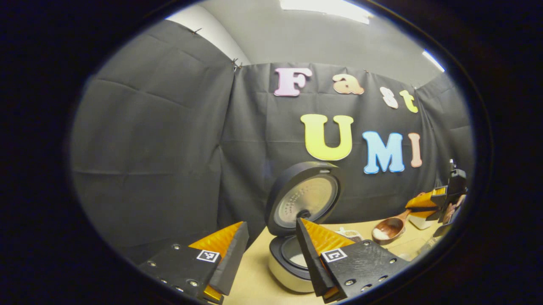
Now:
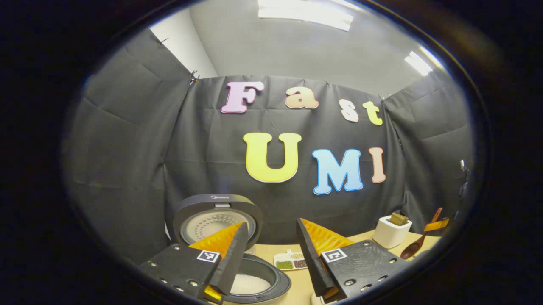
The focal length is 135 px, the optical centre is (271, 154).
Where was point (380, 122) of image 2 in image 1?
[415, 110]
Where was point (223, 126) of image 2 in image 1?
[278, 108]
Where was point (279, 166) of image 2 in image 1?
[336, 145]
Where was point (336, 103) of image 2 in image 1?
[377, 90]
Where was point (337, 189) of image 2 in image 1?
[384, 169]
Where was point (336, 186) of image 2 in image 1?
[382, 166]
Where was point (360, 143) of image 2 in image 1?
[401, 128]
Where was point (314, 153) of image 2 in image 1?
[364, 135]
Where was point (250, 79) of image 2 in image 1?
[296, 66]
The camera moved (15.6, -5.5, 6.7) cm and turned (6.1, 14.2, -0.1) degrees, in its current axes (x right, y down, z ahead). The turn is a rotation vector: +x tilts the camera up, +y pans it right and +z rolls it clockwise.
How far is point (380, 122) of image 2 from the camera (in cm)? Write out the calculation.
In image 1: (415, 110)
Lens distortion: too large to triangulate
Estimated depth ~ 95.0 cm
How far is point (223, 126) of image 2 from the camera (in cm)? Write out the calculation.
In image 1: (278, 108)
Lens distortion: too large to triangulate
Estimated depth ~ 84.4 cm
